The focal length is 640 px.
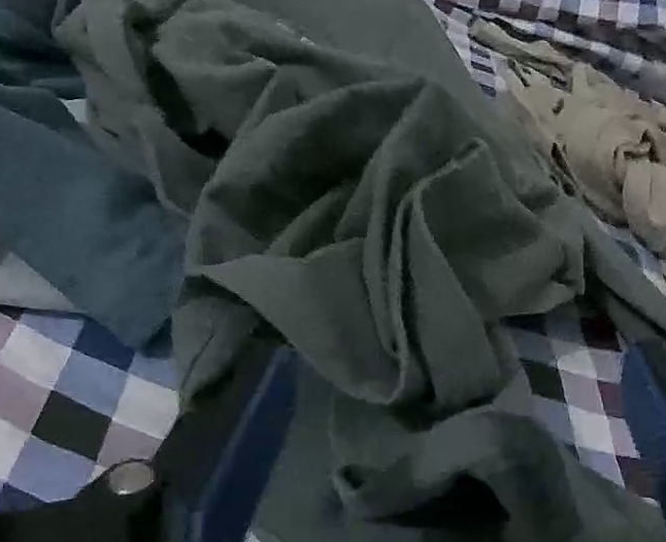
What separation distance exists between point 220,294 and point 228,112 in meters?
0.096

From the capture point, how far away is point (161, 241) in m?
0.268

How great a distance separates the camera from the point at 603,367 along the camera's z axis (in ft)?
1.072

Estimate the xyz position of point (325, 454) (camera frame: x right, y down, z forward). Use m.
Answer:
(-0.004, 0.063, 0.213)

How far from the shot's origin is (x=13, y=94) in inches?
10.89

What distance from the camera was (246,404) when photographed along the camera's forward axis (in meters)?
0.094

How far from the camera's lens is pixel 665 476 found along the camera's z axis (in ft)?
0.282

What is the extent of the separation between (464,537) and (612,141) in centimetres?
33.0

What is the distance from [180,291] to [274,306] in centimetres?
6.9

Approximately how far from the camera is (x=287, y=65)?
28.8 centimetres

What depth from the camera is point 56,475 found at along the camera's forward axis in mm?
184

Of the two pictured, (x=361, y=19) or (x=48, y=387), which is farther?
(x=361, y=19)

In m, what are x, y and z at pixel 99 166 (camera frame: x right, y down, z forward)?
(-0.104, -0.042, 0.264)

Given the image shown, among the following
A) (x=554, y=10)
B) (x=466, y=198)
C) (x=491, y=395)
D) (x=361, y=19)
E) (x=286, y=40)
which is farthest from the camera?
(x=554, y=10)

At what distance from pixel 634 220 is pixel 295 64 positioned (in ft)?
0.912

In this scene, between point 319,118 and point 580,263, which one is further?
point 580,263

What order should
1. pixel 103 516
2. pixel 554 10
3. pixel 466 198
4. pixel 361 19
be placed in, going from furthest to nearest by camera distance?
pixel 554 10 → pixel 361 19 → pixel 466 198 → pixel 103 516

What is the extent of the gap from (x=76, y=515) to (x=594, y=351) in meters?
0.318

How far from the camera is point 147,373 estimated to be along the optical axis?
0.795 feet

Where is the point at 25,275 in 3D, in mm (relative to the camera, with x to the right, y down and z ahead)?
(-127, 5, 239)

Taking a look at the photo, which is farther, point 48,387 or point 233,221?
point 233,221

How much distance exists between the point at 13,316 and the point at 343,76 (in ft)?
0.593

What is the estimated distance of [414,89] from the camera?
24.8cm
